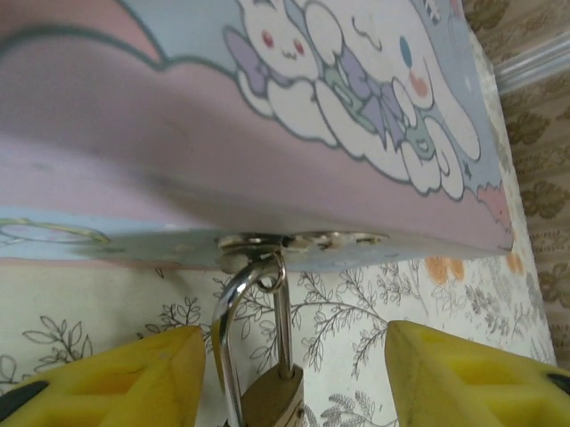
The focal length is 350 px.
1. Not the pixel distance, the real one: how far is the tin at 267,169 from the padlock at 272,398? [centimeters] Roughly is fine. Don't use digits.
Eight centimetres
2. how far apart the spot at 120,256 and the spot at 484,245
[centimeters] Roughly is fine. Don't use digits.
Nine centimetres
3. Check: the spot at 360,390 nearer than 30 centimetres to camera?
Yes
4. How much distance lies between the spot at 508,75 and the spot at 449,331, point to point? [centimeters] Roughly is fine. Don't use digits.
Sixty-two centimetres
5. I wonder if the padlock at 272,398 is further away from the camera than the tin at 267,169.
Yes
6. Quick one: depth of the spot at 508,75? [centimeters] Roughly is fine. Don't use digits.
Sixty-five centimetres
7. Please estimate how far the spot at 263,157 lies from the spot at 360,390. [centimeters] Roughly is fine. Don't use digits.
Fifteen centimetres
8. Is the separation between the spot at 263,157 and the camera under 1.6 centimetres?
No
